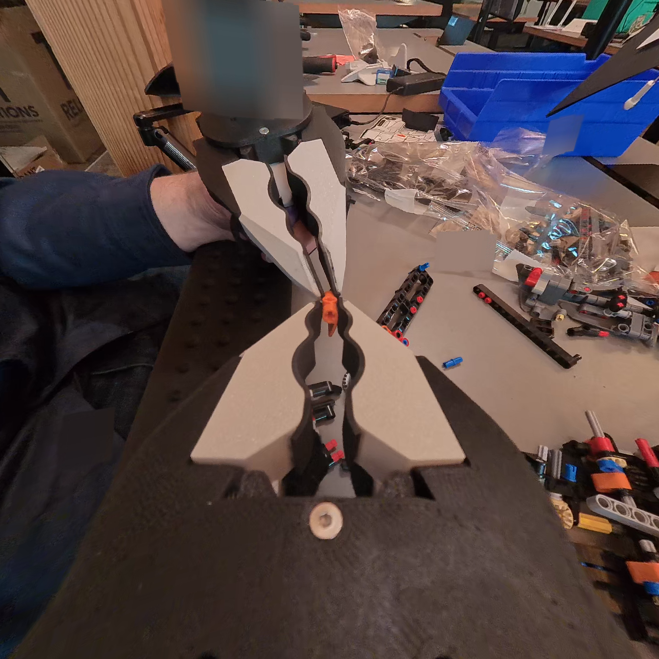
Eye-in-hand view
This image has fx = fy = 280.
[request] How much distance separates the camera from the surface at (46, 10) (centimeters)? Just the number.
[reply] 41.4
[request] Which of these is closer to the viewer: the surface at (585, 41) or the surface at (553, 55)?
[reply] surface at (553, 55)
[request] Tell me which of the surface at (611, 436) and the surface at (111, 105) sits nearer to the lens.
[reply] surface at (611, 436)
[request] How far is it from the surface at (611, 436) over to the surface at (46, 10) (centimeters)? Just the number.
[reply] 84.8
